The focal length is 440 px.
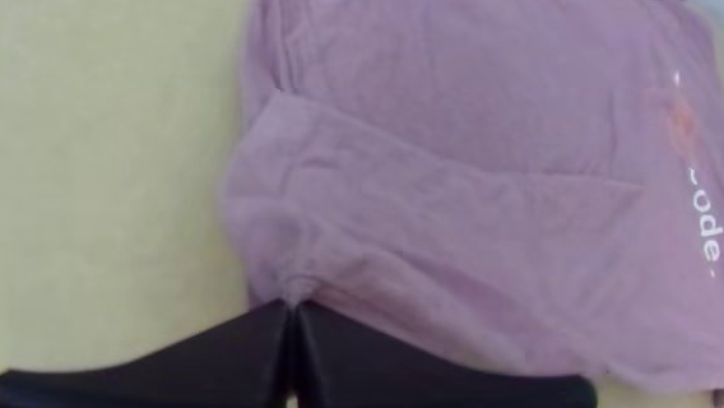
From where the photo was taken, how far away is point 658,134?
0.34 m

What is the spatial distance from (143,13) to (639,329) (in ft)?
1.30

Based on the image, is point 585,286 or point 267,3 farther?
point 585,286

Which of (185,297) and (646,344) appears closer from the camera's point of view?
(185,297)

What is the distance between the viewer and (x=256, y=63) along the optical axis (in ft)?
0.74

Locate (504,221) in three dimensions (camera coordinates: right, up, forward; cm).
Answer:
(8.5, -1.0, 25.3)

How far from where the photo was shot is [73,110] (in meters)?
0.19

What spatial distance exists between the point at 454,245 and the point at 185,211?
0.464 feet

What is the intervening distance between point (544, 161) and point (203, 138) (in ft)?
0.69

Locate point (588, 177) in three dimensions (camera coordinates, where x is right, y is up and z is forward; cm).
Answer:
(16.3, 1.7, 28.4)

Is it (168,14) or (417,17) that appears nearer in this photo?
(168,14)

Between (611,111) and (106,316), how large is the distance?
377 millimetres

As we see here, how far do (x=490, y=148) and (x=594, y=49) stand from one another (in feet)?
0.58

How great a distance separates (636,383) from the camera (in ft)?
0.88

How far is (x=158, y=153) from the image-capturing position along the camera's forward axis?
0.662 feet

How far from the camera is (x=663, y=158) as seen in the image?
0.33 meters

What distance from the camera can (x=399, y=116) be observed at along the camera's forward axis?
0.24 meters

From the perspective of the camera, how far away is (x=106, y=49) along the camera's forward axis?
0.667ft

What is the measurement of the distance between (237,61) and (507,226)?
181mm

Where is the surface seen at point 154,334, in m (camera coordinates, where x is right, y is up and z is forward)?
(-0.095, -0.062, 0.183)

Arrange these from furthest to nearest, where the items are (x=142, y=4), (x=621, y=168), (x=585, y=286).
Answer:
1. (x=621, y=168)
2. (x=585, y=286)
3. (x=142, y=4)

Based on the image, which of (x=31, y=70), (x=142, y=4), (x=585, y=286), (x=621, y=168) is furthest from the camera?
(x=621, y=168)

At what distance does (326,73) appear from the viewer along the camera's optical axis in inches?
9.25
